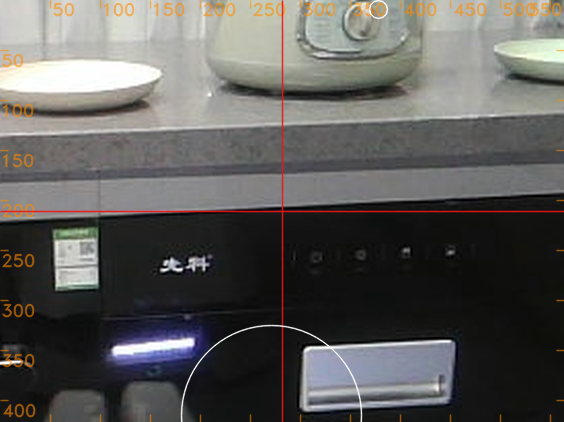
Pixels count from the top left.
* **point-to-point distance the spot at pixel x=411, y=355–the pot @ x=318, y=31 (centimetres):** 35.8
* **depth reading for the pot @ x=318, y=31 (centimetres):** 111.0
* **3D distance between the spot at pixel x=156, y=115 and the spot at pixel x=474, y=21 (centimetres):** 81.6
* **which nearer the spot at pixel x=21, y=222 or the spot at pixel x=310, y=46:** spot at pixel x=21, y=222
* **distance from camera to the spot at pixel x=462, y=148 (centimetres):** 104.5
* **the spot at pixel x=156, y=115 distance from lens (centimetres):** 100.8
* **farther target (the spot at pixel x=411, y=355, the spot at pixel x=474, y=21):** spot at pixel x=474, y=21
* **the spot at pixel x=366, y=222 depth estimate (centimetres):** 105.0
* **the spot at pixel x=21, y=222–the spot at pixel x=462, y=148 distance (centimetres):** 43.9
